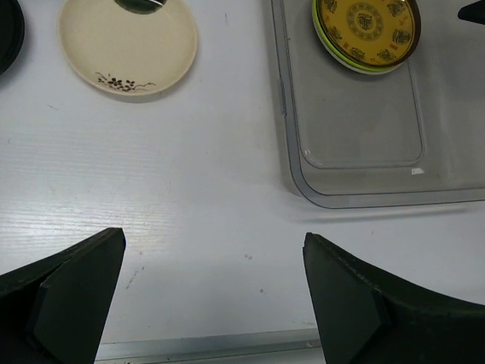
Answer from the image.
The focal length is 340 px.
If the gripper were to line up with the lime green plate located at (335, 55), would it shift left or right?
Right
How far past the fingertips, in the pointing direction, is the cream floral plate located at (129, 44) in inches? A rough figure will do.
12 inches
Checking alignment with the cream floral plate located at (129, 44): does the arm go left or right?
Left
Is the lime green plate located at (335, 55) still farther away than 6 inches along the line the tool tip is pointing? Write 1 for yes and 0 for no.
1
